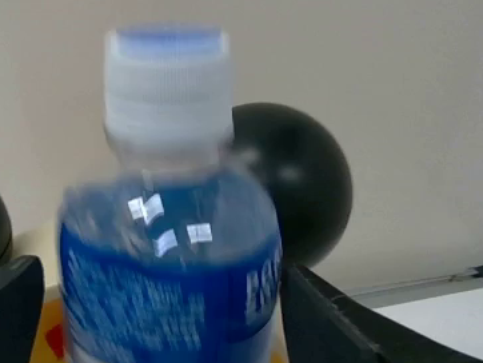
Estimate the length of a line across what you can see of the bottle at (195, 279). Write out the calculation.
True span ≈ 5.5 cm
Opposite edges: (62, 279), (278, 279)
Span in pixels = 278 - 62 = 216 px
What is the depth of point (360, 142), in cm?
53.2
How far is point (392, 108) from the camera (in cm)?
51.5
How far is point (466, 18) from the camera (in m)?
0.472
